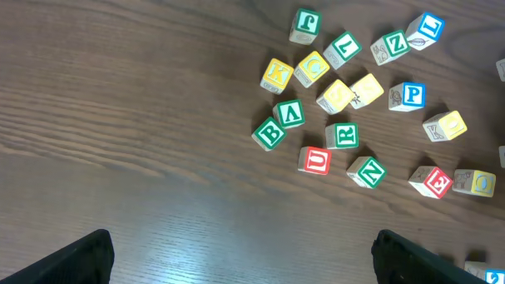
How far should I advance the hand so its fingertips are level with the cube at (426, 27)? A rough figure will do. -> 12in
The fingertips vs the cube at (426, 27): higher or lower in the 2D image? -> Lower
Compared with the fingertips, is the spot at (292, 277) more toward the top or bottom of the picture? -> Bottom
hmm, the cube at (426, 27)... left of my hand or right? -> Right
